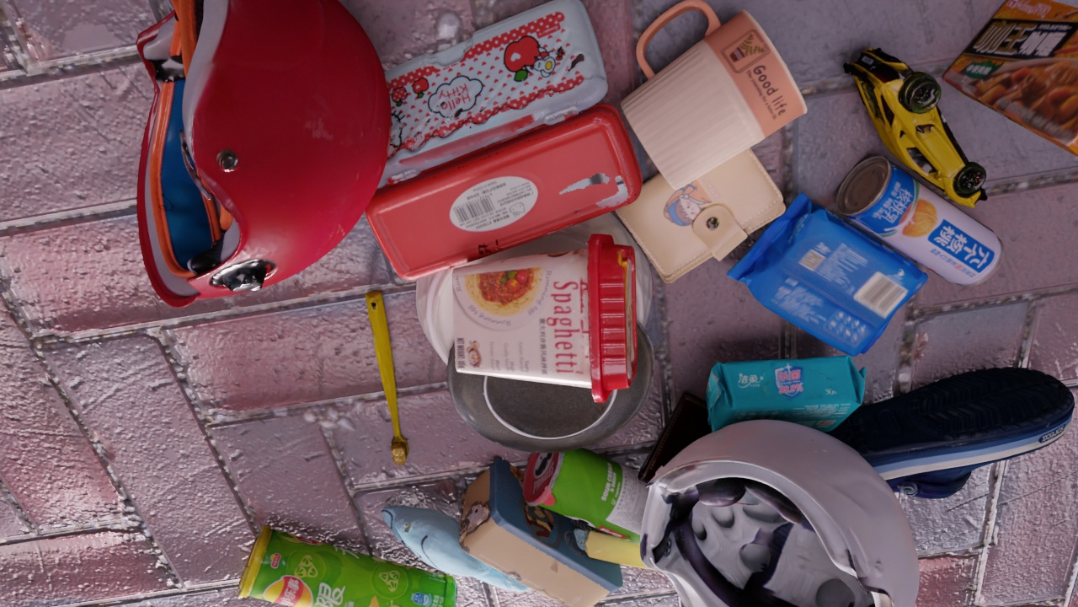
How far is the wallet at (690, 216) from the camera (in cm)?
61.8
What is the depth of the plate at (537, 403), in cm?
65.7
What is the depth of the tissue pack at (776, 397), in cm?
69.1
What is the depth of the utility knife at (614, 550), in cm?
79.3
